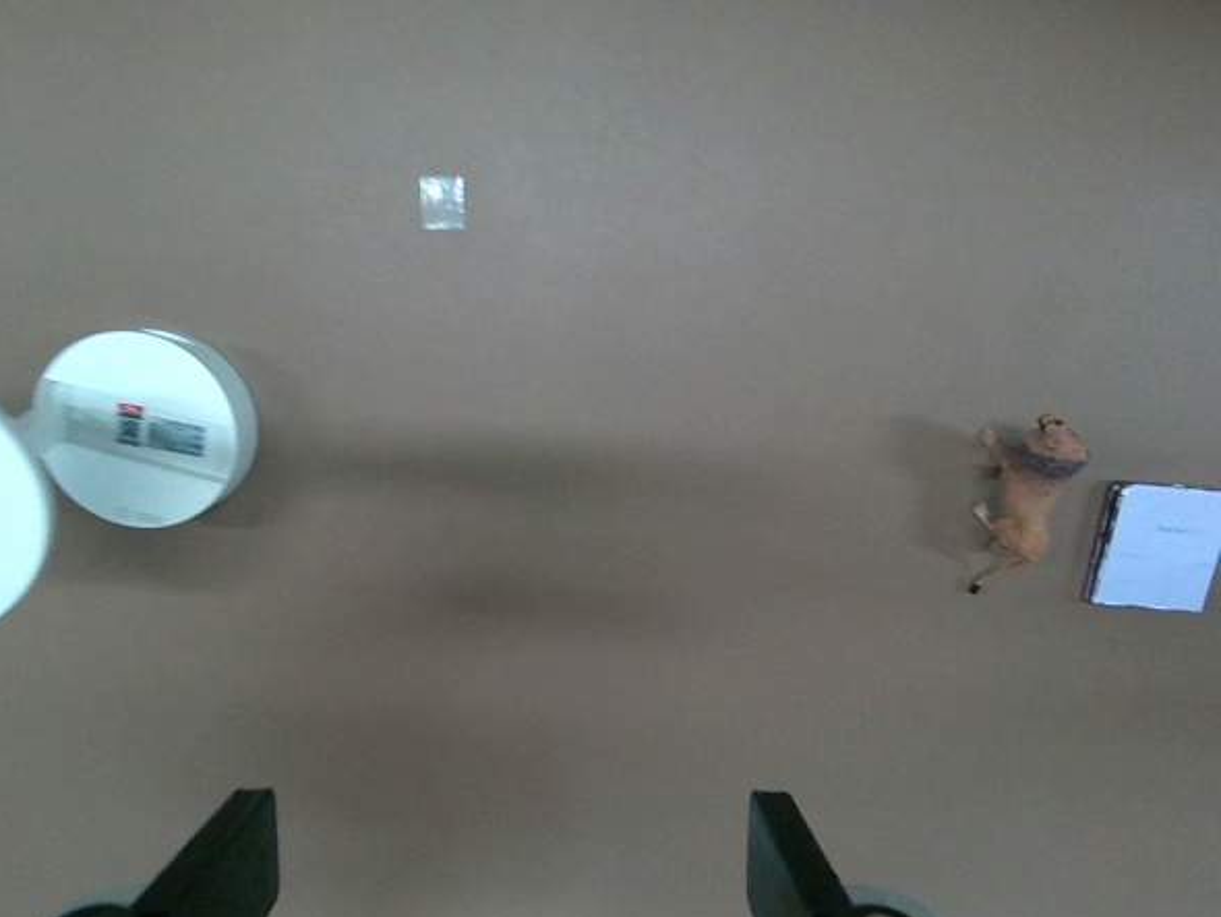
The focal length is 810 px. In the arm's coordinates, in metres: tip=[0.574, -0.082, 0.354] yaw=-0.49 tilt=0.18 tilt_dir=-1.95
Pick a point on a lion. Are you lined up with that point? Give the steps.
Lion: pixel (1035, 470)
Where the gripper would land: (536, 451)
Offset right in the image ~ 0.295 m
Offset up in the image ~ -0.008 m
Image right, in the arm's axes = (cos(yaw), sin(yaw)) = (cos(-0.49), sin(-0.49)) = (0.882, -0.471)
Image up, in the arm's axes = (-sin(yaw), cos(yaw)) = (0.471, 0.882)
Move = offset right * image right + offset up * image up = 0.295 * (0.882, -0.471) + (-0.008) * (0.471, 0.882) = (0.256, -0.146) m
Goal = tip + move = (0.574, -0.082) + (0.256, -0.146) = (0.830, -0.228) m
Distance to move = sqrt(0.256**2 + (-0.146)**2) = 0.295 m
Lined up (within 0.02 m)? 0.295 >= 0.02, so no
